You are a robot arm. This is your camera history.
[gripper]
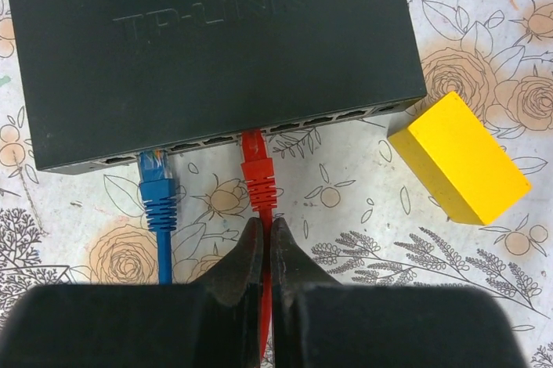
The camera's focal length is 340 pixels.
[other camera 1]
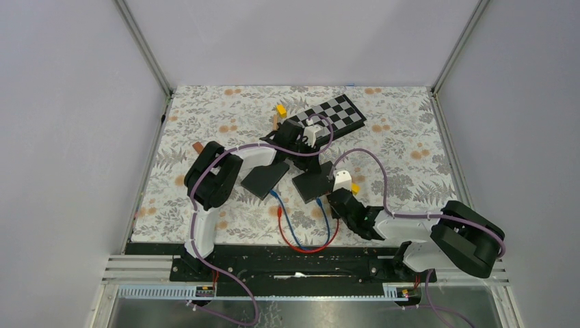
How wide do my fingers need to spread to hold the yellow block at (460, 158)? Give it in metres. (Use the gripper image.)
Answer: 0.033 m
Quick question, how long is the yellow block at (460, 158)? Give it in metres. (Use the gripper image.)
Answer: 0.050 m
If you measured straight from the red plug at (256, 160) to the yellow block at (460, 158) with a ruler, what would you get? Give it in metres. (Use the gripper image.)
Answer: 0.081 m
